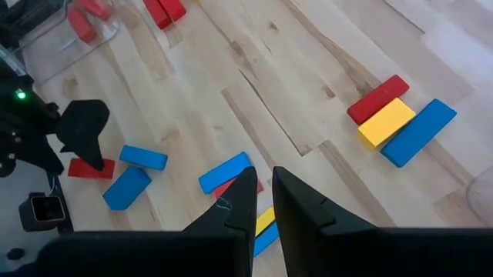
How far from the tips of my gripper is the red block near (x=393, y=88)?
28.2 cm in a straight line.
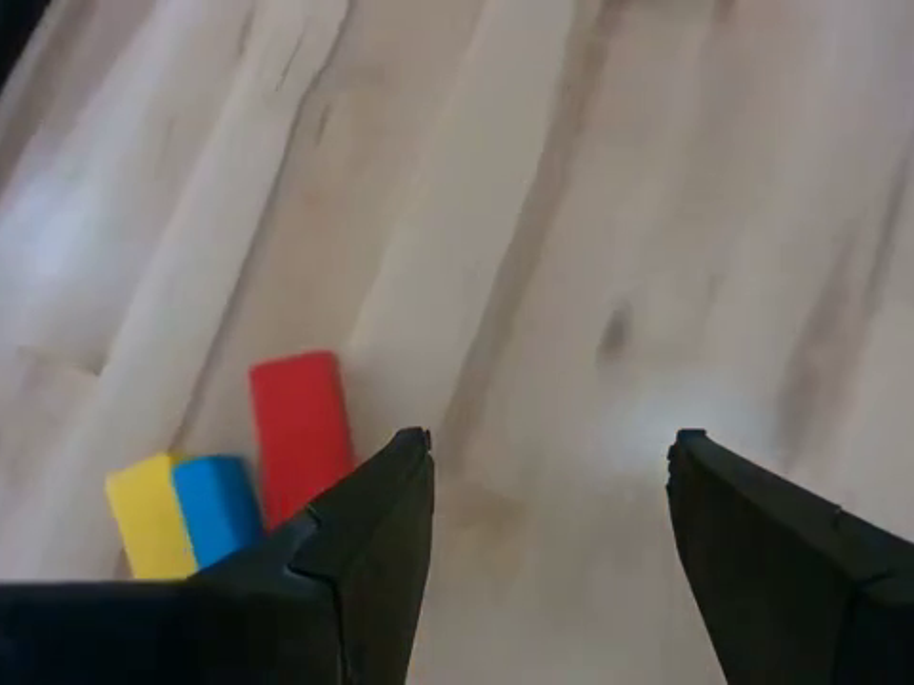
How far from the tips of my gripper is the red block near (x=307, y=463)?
12.5 cm in a straight line.
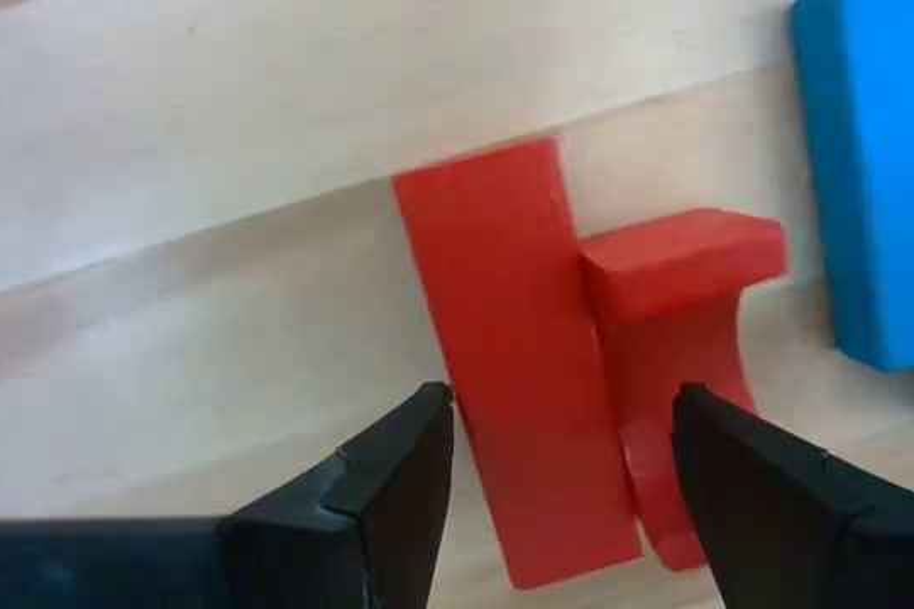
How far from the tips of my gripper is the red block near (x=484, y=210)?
4.3 cm in a straight line.
